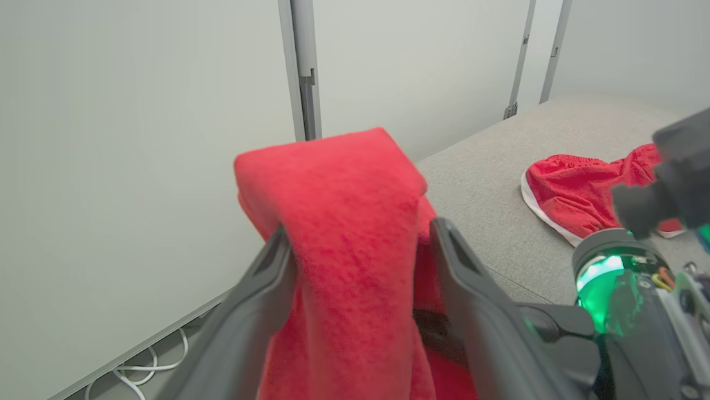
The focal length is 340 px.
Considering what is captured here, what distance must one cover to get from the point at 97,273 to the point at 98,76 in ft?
1.02

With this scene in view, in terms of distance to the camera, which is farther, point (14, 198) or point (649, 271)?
point (14, 198)

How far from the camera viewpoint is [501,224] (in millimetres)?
452

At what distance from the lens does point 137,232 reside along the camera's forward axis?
0.58 m

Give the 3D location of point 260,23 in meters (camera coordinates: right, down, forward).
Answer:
(-0.166, -0.314, 0.607)

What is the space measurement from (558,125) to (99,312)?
0.98 metres

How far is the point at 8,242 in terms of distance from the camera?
466 mm

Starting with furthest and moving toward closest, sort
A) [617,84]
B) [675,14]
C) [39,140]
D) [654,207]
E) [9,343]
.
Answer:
1. [617,84]
2. [675,14]
3. [9,343]
4. [39,140]
5. [654,207]

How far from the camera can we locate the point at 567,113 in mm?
831

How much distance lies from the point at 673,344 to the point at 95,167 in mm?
644

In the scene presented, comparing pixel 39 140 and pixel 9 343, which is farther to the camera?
pixel 9 343

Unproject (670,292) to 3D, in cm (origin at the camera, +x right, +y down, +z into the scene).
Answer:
(12.1, 3.6, 11.8)

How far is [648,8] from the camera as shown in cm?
99.0

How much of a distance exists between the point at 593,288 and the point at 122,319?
724 millimetres

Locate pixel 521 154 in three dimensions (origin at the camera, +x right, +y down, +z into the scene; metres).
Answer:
(0.315, -0.086, 0.617)

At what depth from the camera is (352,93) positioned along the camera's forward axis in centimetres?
81.0

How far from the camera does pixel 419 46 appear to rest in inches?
35.90

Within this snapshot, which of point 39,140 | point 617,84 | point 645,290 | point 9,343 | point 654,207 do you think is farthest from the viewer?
point 617,84

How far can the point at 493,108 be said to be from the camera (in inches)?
53.67

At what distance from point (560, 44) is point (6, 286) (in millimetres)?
1657

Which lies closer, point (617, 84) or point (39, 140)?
point (39, 140)

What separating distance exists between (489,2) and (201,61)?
3.092 ft

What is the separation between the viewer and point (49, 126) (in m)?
0.46
